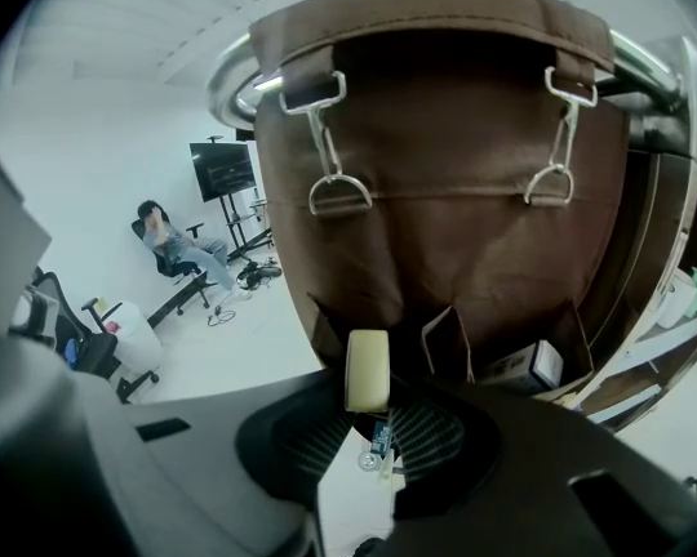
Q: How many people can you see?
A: One
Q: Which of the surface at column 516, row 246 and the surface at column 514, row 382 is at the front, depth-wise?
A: The surface at column 516, row 246.
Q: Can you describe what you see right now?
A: My gripper is holding a pale yellow block in front of a large brown bag hung on a metal frame, in a white room where a person sits on a chair in the background.
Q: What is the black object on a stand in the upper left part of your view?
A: A screen
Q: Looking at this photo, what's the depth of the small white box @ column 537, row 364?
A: Roughly 98 mm.
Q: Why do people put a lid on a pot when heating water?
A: A lid keeps heat and steam in, so the water boils sooner.
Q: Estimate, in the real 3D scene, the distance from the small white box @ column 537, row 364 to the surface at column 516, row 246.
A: Roughly 92 mm.
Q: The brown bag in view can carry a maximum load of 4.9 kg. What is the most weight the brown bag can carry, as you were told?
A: 4.9 kg
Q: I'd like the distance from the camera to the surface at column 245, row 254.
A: Roughly 2945 mm.
